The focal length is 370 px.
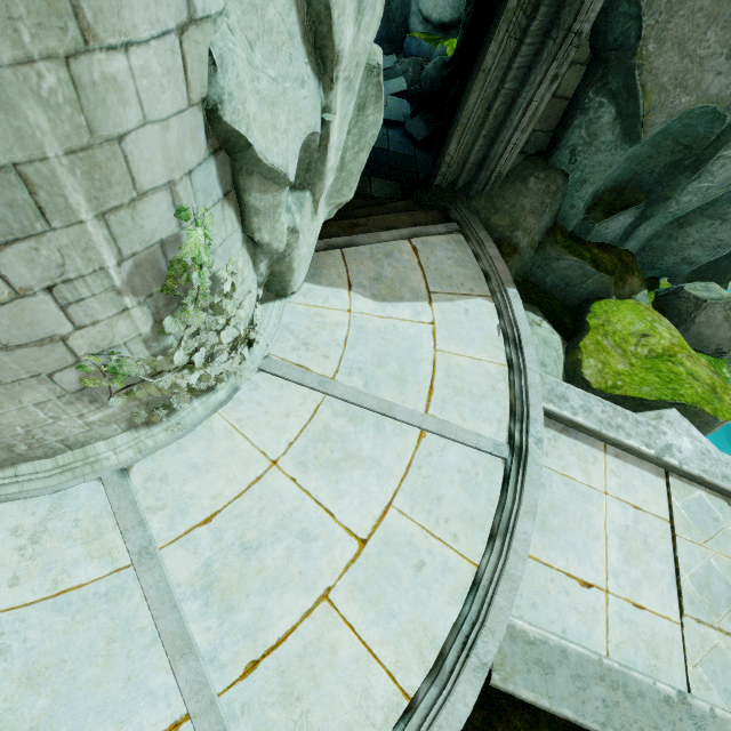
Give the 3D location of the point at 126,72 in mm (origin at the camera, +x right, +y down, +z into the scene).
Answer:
(-1228, -1504, 1876)

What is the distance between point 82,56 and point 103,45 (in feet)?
0.37

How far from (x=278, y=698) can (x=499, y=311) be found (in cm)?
611

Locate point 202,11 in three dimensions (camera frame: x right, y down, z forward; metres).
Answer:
(-0.93, -2.02, 2.09)

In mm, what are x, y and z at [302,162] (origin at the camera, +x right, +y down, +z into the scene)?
(-663, -2121, 3824)

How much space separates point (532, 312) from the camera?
7.68m

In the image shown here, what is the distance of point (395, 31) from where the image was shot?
1307cm

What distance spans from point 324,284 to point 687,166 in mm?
6856

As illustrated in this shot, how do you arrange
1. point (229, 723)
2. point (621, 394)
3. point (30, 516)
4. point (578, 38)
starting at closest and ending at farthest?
point (229, 723)
point (30, 516)
point (578, 38)
point (621, 394)

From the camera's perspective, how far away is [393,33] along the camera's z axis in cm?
1314

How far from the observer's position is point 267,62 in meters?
2.68

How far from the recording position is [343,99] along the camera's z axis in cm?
353

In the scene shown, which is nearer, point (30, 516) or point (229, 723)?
point (229, 723)

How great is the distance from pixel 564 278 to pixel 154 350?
312 inches

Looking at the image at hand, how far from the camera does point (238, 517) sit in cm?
409

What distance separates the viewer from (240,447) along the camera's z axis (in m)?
4.47

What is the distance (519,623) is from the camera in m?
4.04

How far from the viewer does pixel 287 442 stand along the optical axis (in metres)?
4.62

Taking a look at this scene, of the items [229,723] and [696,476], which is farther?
[696,476]

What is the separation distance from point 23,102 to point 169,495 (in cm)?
362

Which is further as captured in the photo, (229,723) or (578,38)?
(578,38)

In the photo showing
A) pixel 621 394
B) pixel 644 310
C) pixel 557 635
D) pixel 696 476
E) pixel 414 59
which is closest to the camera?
pixel 557 635

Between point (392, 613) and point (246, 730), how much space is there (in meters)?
1.63
